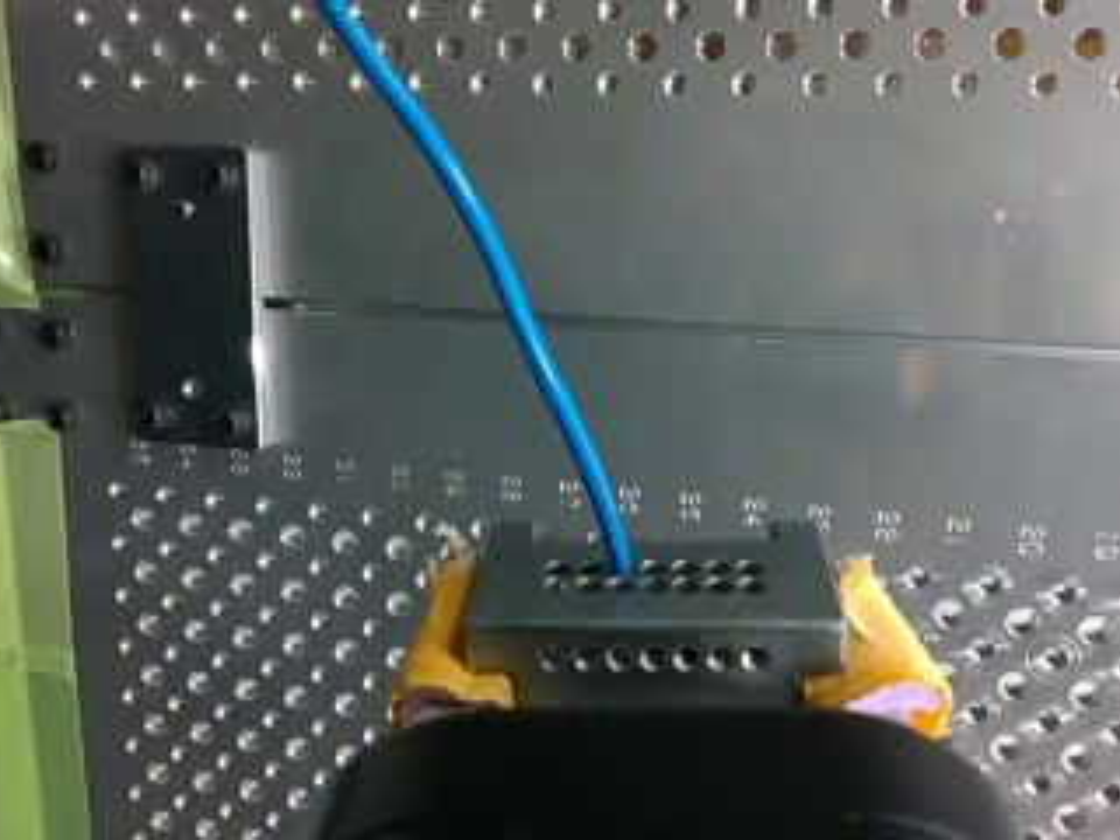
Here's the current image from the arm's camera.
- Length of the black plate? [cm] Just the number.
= 9.8
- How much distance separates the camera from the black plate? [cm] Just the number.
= 35.5
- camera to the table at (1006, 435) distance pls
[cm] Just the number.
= 30.1
